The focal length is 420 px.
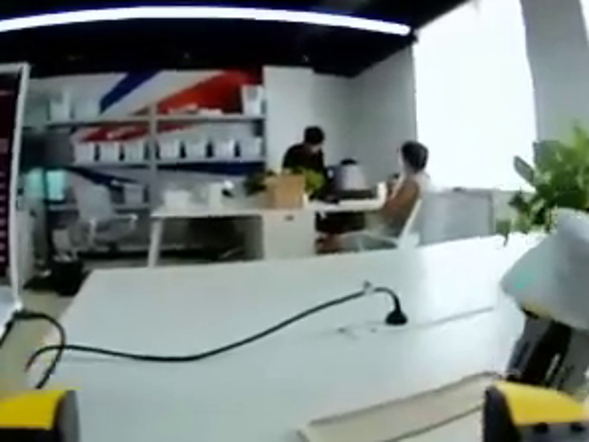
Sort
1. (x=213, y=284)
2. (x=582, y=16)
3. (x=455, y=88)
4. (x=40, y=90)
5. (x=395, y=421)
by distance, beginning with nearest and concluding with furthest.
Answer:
(x=395, y=421), (x=213, y=284), (x=582, y=16), (x=455, y=88), (x=40, y=90)

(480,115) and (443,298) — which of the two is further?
(480,115)

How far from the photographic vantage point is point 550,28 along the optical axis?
239.5 centimetres

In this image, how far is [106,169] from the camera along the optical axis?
4620mm

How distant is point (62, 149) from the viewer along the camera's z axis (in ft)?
10.64

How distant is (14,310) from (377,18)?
179.49 inches

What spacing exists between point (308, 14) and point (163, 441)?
4.00 metres

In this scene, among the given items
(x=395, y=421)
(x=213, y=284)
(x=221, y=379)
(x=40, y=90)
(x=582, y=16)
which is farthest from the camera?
(x=40, y=90)

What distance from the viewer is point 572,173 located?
0.87m

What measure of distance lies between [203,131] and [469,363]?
4849 millimetres

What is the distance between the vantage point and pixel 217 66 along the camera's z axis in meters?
5.05

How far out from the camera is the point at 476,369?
1.472 feet

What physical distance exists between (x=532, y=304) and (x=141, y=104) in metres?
5.25

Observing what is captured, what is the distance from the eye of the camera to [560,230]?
23.1cm

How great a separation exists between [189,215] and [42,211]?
1754 millimetres

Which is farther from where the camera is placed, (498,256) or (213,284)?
(498,256)

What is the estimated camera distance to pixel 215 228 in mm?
4412

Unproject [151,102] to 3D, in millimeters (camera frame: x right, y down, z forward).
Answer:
(-1797, -1496, 4858)

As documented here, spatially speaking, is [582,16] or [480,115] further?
[480,115]

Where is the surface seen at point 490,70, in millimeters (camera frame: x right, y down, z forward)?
(1746, -1317, 3200)

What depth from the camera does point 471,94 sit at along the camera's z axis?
3.49m

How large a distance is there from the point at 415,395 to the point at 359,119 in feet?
17.88

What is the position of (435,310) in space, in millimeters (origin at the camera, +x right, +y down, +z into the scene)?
(246, 156, 685)
